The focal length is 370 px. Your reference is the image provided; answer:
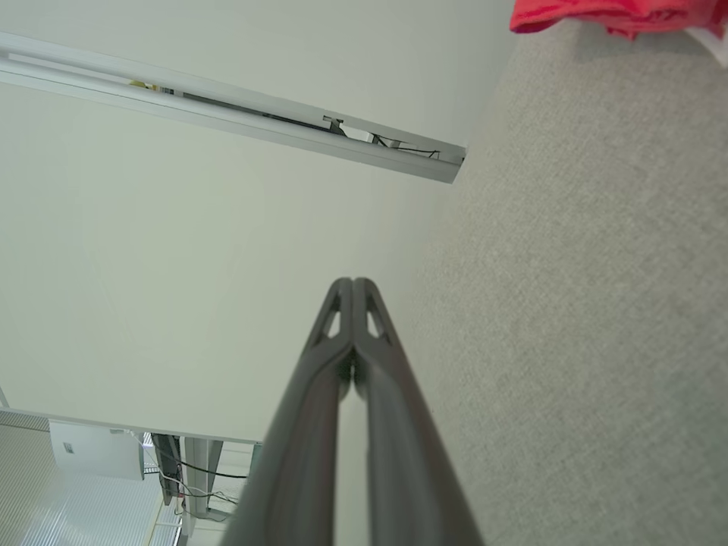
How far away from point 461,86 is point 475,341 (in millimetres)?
508

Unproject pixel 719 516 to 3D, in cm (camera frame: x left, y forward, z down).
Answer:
(-11.0, 11.1, 7.5)

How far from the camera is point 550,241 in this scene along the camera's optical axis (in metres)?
0.208

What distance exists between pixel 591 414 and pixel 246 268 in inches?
29.85

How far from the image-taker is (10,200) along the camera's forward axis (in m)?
0.737

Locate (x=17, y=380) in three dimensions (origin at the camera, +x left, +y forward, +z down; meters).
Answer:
(1.038, 1.065, 0.322)

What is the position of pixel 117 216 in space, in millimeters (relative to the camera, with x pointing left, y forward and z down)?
(509, 755, -117)

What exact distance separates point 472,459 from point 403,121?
1.842 ft

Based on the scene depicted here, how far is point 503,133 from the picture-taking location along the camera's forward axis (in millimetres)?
298

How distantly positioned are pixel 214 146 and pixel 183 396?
759 mm

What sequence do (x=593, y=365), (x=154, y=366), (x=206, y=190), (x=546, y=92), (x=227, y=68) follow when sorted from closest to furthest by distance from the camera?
(x=593, y=365)
(x=546, y=92)
(x=227, y=68)
(x=206, y=190)
(x=154, y=366)

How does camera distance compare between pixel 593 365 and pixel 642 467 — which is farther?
pixel 593 365

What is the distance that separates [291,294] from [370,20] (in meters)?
0.560

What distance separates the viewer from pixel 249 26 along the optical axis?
56.8 cm

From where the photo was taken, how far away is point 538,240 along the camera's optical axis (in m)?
0.219

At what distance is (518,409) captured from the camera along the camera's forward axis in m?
0.207

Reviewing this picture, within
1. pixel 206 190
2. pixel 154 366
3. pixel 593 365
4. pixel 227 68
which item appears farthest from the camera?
pixel 154 366

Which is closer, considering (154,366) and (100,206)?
(100,206)

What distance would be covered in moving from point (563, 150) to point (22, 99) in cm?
86.3

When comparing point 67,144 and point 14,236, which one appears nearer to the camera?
point 67,144

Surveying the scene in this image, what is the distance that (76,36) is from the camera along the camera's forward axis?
1.879ft

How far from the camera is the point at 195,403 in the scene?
1.095 m

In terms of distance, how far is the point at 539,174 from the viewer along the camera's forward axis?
0.231 metres
